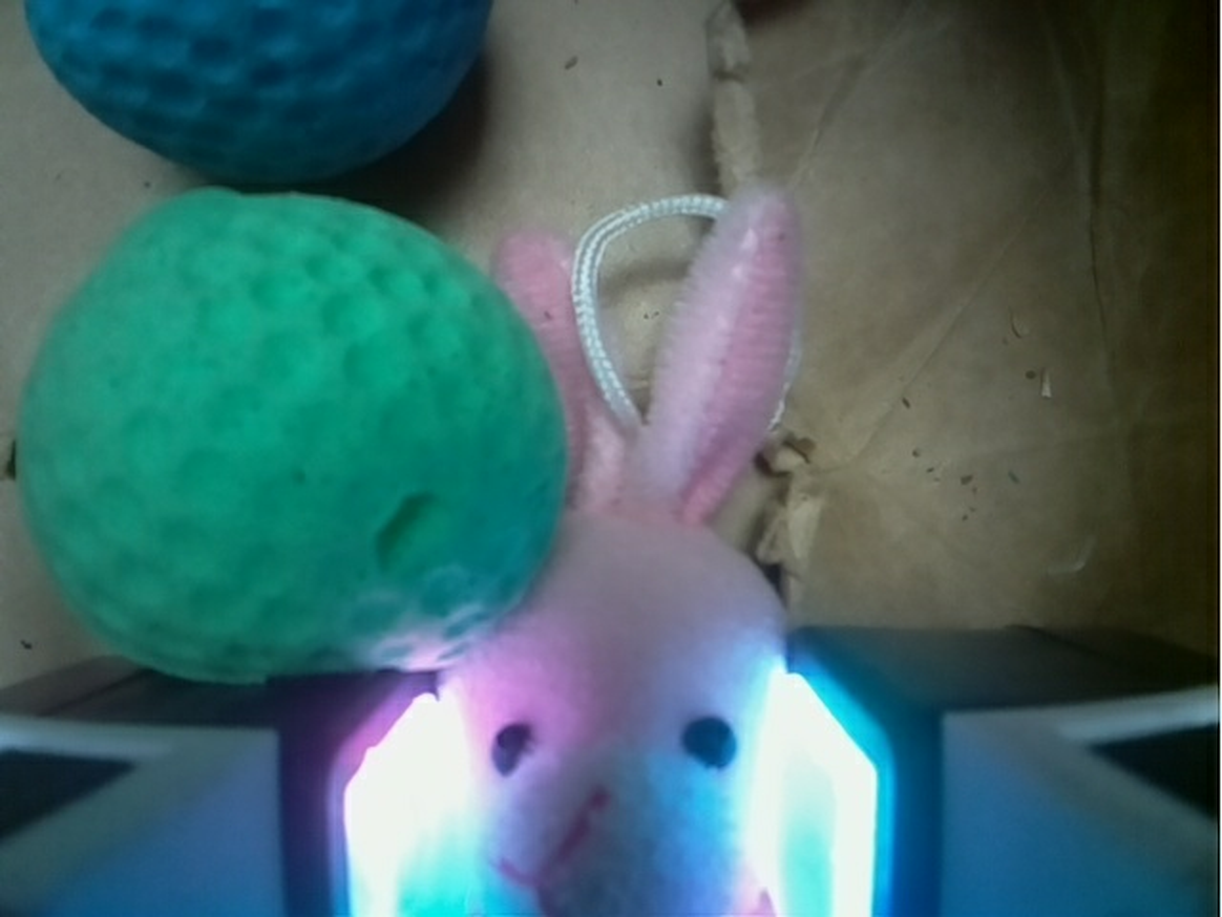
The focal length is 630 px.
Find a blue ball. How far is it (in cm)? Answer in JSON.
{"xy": [258, 79], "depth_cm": 4.3}
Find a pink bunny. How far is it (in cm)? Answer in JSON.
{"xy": [640, 652], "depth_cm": 5.4}
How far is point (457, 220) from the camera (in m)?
0.07
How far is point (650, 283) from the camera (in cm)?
7.0
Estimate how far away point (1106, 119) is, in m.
0.07
